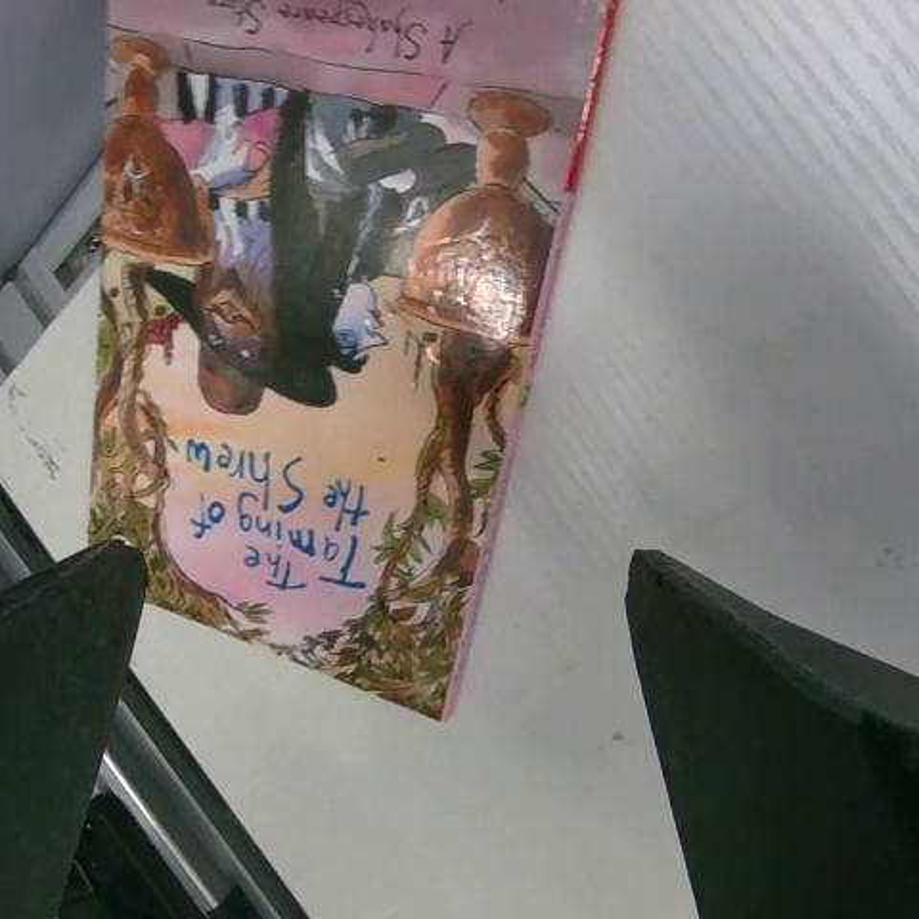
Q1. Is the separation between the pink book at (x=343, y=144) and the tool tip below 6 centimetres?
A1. No

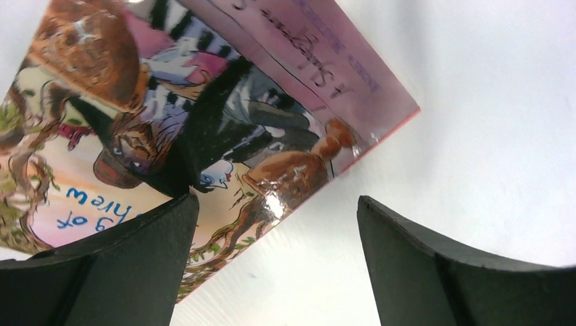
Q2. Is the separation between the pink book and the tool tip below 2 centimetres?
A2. No

